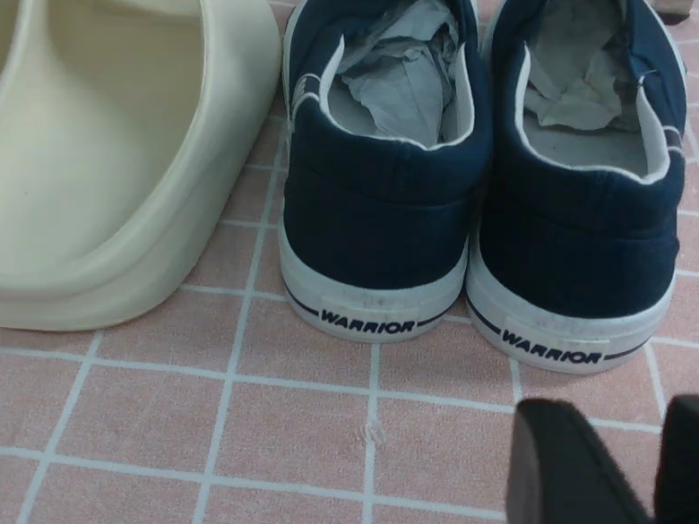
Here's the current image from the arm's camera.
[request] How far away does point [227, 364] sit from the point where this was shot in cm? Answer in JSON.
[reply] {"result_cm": 27.2}
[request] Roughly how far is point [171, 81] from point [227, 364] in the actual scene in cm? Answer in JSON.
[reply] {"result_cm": 15.4}
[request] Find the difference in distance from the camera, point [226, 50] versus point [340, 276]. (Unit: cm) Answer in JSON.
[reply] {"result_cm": 5.6}
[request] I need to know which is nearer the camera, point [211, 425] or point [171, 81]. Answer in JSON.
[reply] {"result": "point [211, 425]"}
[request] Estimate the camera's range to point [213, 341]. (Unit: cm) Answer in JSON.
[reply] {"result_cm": 27.9}
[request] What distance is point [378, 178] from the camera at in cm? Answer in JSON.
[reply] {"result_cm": 24.3}
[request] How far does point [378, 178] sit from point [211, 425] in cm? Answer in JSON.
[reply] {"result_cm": 9.3}
